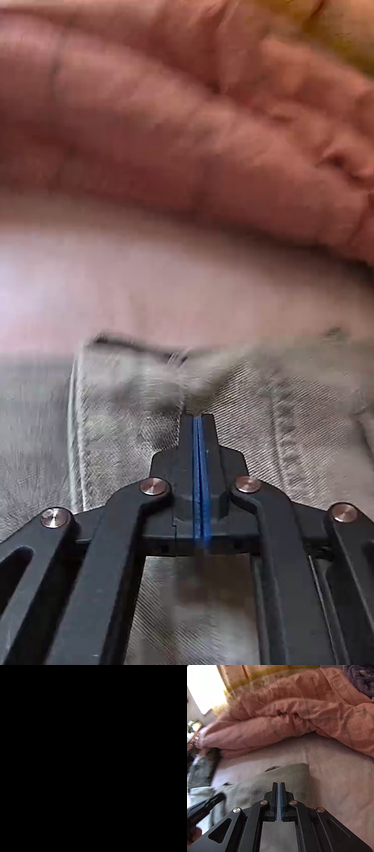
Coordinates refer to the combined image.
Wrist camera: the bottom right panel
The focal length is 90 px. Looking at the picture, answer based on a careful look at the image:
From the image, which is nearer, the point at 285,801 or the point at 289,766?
the point at 285,801

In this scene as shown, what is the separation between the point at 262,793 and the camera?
0.147 metres

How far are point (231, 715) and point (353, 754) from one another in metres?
0.504

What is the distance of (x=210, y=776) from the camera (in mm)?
306

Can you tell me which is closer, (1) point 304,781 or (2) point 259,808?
(2) point 259,808

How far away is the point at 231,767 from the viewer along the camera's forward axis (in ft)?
1.059

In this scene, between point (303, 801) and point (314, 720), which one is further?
point (314, 720)

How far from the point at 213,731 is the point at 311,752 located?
45.8 centimetres

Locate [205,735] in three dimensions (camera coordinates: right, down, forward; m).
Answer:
(-0.406, -0.133, 0.337)

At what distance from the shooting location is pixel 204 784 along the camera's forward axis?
0.278 meters

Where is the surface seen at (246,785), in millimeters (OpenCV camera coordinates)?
(-70, 54, 166)

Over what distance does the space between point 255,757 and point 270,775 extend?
6.64 inches

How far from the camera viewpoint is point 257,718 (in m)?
0.311

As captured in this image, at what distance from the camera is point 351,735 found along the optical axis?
0.567ft

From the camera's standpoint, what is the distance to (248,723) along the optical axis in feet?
1.037

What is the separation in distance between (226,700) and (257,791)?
121.9cm

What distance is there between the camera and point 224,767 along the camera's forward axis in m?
0.342
